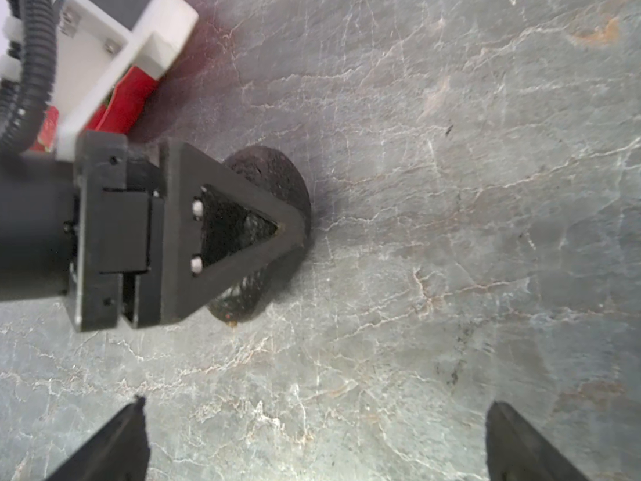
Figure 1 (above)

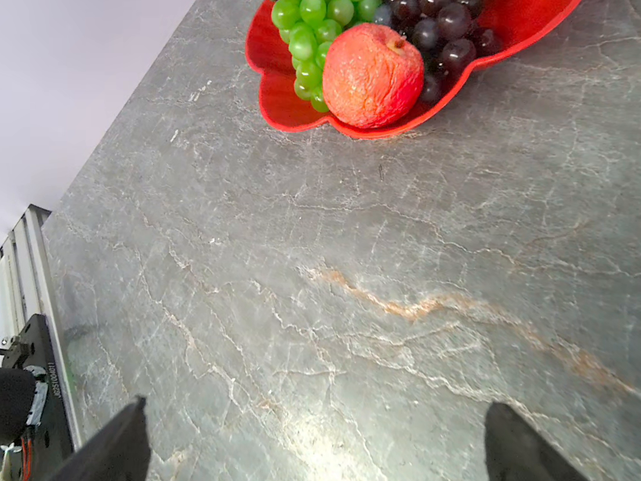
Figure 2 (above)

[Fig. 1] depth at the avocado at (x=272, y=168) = 21 centimeters
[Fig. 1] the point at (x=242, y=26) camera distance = 32 centimeters
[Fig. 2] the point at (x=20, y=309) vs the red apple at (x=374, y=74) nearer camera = The red apple at (x=374, y=74)
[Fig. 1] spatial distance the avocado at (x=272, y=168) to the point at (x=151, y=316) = 10 centimeters
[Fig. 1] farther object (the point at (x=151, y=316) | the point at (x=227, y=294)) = The point at (x=227, y=294)
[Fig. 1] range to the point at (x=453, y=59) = 21 centimeters
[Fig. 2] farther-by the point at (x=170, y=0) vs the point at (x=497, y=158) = 33 centimeters
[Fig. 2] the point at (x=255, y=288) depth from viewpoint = 30 centimeters
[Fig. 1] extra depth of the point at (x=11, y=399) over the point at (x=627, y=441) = 22 centimeters
